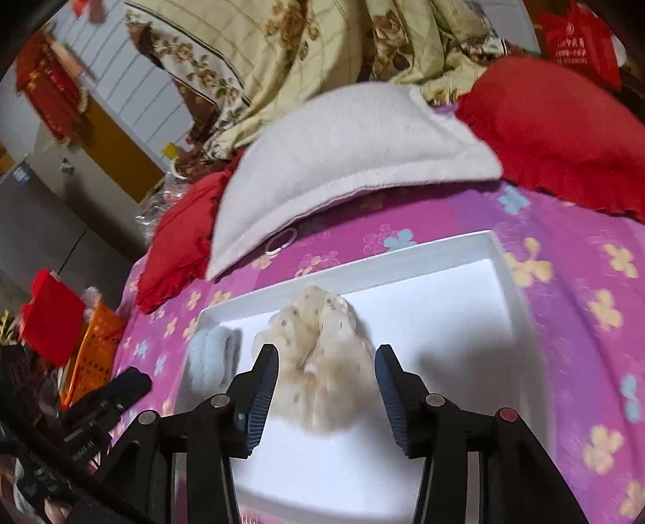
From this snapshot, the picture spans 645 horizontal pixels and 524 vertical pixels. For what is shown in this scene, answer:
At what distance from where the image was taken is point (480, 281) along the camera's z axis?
184 millimetres

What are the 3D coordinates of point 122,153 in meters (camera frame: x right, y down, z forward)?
(-1.011, -0.592, 0.926)

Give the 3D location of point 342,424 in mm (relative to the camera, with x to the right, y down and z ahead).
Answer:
(16, 124, 167)

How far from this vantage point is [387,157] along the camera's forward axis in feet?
0.812

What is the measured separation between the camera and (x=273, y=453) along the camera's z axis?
0.572 ft

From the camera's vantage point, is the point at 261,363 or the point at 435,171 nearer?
the point at 261,363

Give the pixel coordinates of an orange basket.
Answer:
[96, 345]

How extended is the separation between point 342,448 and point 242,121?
844 mm

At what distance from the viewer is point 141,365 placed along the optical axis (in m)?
0.384

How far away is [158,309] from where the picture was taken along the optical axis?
1.554ft

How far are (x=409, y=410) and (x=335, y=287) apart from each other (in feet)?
0.581

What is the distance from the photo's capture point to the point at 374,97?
295 millimetres

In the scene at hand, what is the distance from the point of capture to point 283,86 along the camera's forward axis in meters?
0.648

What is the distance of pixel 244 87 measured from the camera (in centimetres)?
68.0

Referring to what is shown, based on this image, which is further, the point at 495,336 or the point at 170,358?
the point at 170,358

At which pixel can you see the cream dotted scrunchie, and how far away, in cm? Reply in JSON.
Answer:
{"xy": [320, 366], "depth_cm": 17.6}

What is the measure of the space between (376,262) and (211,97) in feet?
2.876

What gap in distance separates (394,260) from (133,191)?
1.495 m

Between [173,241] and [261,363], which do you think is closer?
[261,363]
